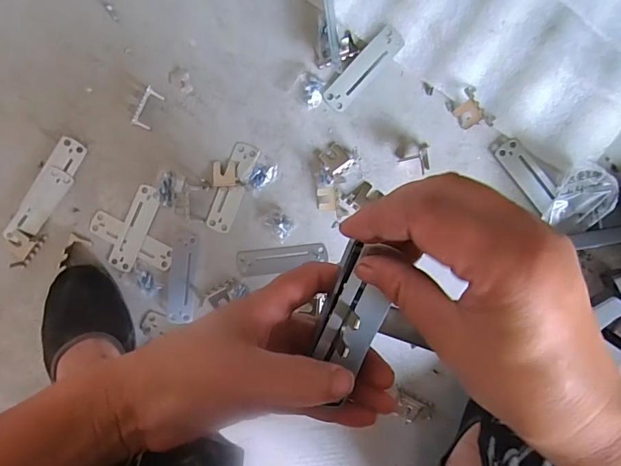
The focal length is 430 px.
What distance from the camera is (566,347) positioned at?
16.0 cm

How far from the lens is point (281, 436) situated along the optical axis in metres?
0.486

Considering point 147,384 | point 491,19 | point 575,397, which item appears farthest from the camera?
point 491,19

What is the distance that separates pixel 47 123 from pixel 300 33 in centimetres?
28.3

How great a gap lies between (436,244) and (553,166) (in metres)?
0.348

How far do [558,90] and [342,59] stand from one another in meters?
0.217

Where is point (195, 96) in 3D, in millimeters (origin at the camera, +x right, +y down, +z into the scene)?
(-119, -141, 448)

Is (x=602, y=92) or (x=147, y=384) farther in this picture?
(x=602, y=92)

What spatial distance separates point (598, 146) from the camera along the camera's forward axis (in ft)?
1.417

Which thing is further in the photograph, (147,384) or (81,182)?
(81,182)

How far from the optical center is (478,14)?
1.382 feet

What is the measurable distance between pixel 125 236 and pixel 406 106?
12.89 inches

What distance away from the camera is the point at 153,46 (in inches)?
17.64

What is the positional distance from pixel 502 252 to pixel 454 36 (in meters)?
0.346

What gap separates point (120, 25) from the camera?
445mm

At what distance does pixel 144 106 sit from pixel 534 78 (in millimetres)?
395

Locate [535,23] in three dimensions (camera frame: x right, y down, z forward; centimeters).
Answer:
(22.1, -20.6, 42.5)

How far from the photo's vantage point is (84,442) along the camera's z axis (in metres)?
0.201

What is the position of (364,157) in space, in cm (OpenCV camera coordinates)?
(5.5, -7.7, 44.6)

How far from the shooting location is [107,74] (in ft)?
1.469

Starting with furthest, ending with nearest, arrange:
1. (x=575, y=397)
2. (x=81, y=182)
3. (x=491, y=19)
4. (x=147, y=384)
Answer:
1. (x=81, y=182)
2. (x=491, y=19)
3. (x=147, y=384)
4. (x=575, y=397)

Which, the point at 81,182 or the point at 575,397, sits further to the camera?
the point at 81,182

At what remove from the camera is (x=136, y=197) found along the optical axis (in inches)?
18.13
